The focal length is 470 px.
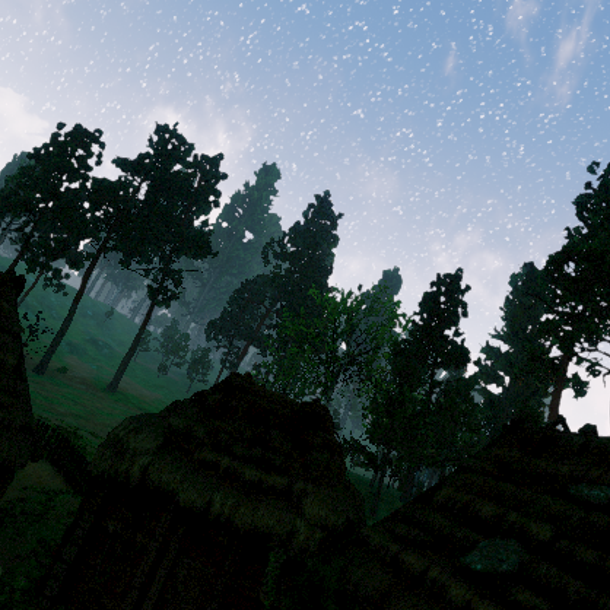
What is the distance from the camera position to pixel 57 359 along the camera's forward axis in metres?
71.7

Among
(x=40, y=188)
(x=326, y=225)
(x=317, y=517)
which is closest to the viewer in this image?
(x=317, y=517)

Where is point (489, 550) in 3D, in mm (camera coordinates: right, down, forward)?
(3224, 4272, 8059)

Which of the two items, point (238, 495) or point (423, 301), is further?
point (423, 301)

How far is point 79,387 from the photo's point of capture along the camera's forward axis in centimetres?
5932

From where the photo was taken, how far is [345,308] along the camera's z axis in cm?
5608

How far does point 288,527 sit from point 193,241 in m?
55.7

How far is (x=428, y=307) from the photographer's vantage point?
48.0 metres

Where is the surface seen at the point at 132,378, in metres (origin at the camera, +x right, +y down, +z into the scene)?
(-28.38, 12.08, 79.87)

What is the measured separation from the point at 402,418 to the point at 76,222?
4350cm

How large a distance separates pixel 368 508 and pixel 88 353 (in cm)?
5987

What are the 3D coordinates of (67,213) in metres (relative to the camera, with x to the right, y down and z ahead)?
(-28.51, -11.11, 58.29)

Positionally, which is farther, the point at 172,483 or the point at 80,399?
the point at 80,399

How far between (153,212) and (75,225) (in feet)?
33.1

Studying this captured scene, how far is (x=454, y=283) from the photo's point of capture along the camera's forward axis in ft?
162

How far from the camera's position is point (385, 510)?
4273 centimetres

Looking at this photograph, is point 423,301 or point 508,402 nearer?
point 423,301

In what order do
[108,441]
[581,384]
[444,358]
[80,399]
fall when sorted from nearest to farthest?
[108,441] → [581,384] → [444,358] → [80,399]

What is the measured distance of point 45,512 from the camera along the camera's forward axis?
16.9m

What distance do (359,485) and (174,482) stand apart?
40815 millimetres

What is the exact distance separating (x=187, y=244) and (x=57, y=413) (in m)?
34.1

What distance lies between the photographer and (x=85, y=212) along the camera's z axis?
6361cm

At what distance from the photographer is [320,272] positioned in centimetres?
7643
